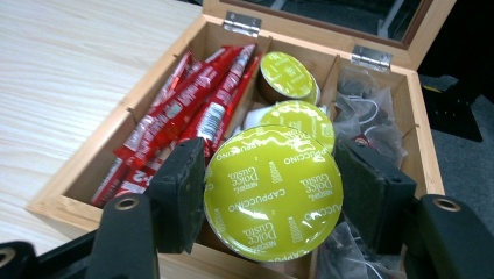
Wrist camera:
The estimated width of the green-lidded capsule is 4.5 cm.
